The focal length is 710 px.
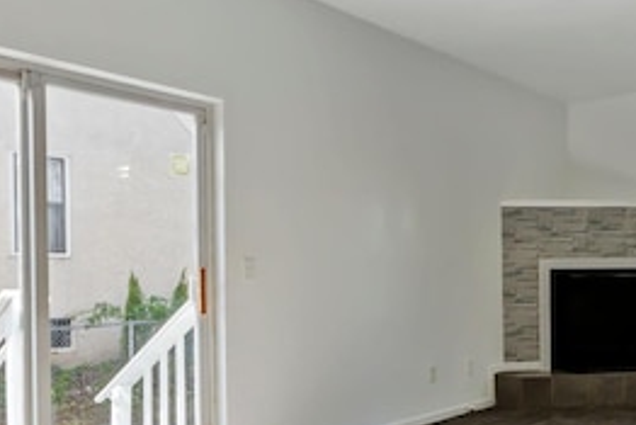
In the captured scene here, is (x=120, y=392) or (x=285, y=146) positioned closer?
(x=120, y=392)

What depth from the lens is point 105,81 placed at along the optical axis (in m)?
3.59

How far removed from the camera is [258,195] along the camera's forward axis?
404cm

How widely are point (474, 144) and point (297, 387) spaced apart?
255 centimetres

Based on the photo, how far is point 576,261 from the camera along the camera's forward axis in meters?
5.73

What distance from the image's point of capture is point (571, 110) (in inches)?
263

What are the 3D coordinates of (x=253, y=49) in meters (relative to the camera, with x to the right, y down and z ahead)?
(-0.32, -0.87, 4.11)

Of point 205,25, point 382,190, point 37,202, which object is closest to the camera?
point 37,202

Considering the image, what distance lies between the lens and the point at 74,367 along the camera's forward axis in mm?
3387

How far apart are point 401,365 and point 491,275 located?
1328 mm

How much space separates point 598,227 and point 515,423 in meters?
1.94

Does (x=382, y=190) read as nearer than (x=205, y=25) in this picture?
No

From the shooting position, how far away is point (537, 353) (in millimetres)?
5637

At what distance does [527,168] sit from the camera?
6156 mm

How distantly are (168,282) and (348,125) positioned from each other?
1.57 metres

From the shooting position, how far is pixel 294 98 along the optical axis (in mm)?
4301

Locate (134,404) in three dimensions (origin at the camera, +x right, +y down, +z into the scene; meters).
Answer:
(-0.90, 0.97, 3.66)

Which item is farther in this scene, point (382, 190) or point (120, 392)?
point (382, 190)

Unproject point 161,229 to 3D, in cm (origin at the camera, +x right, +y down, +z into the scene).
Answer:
(-77, 10, 377)

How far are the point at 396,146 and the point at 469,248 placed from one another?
111 centimetres

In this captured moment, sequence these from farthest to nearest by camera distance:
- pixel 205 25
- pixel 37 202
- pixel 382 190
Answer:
pixel 382 190 → pixel 205 25 → pixel 37 202

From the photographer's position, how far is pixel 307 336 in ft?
13.8

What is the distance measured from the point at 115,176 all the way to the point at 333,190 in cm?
135
